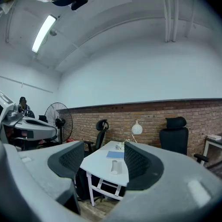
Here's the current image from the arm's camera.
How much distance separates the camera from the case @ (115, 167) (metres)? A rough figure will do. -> Roughly 0.4 m.
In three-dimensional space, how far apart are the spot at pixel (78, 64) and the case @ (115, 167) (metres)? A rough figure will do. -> Roughly 2.7 m.
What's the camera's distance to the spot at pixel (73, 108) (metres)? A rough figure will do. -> Roughly 1.6 m.
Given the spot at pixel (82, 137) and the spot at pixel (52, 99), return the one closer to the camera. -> The spot at pixel (82, 137).
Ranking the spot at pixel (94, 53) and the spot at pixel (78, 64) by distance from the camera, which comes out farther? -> The spot at pixel (78, 64).
